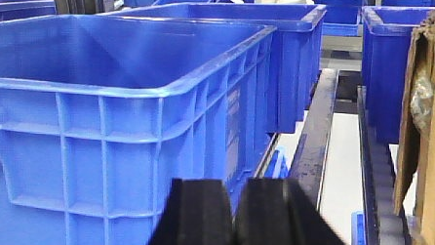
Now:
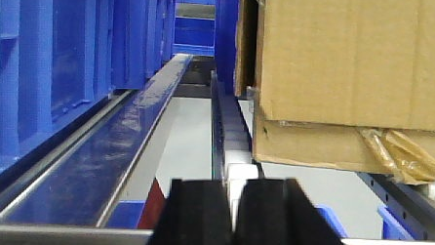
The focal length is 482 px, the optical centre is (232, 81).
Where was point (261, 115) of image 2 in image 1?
[422, 241]
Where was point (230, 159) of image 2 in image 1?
out of view
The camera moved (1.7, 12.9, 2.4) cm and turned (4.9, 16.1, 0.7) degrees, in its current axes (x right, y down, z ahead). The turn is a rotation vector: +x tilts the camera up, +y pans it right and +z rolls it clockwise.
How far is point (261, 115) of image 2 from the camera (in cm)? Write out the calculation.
Same point in image 1: (422, 241)
Lens distortion: small
With the camera's turn undone = (422, 241) rotated by (-4.9, -16.1, -0.7) degrees = (283, 274)
Parallax in y = 274 - 115 = 159 px
Pixels from centre = 274 - 81 = 193 px
Depth = (focal length * move down - pixels from centre * move ahead) / parallax = (482 * 12.9 - 193 * 2.4) / 159 = (6217.8 - 463.2) / 159 = 5754.6 / 159 = 36.2 cm
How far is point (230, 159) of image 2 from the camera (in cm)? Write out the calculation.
Same point in image 1: out of view, so can't triangulate
Estimated depth ≈ 37.6 cm
